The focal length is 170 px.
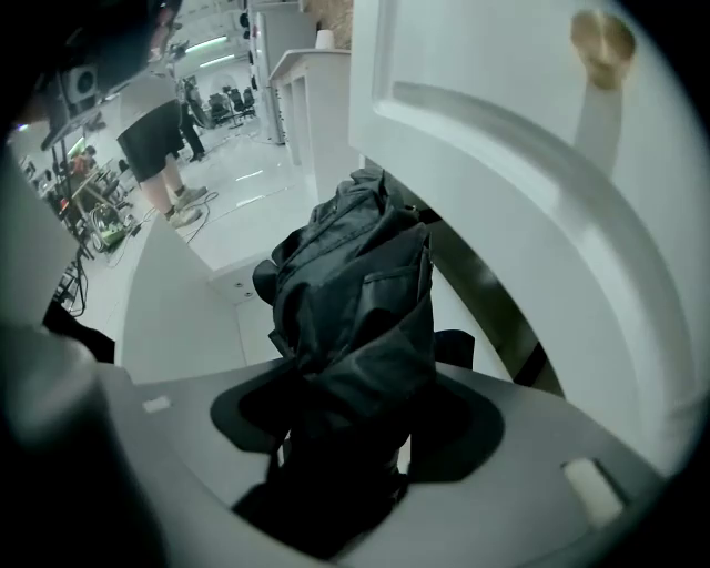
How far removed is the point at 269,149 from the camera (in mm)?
1464

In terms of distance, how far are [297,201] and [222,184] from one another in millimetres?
804

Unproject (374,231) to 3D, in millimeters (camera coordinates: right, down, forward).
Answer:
(11, -27, 93)

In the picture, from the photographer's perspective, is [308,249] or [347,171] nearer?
[308,249]

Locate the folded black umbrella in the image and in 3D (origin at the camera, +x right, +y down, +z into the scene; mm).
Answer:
(356, 288), at (1, 5, 87)

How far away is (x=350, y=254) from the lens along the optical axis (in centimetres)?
9.1

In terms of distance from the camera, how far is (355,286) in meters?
0.087

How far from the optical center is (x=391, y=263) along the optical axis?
89 mm

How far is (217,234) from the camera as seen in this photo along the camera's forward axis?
0.769 meters

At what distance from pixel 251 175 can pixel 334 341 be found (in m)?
1.579

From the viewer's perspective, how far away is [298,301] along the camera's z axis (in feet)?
0.307

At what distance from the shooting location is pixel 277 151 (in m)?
1.411

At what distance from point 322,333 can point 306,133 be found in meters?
1.047

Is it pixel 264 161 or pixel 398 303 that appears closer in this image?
pixel 398 303

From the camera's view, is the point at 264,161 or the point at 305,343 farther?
the point at 264,161

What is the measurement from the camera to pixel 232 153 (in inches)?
56.48

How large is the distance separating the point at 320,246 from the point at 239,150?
8.191 feet

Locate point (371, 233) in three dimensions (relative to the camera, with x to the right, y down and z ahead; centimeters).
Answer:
(0.9, -2.6, 9.3)
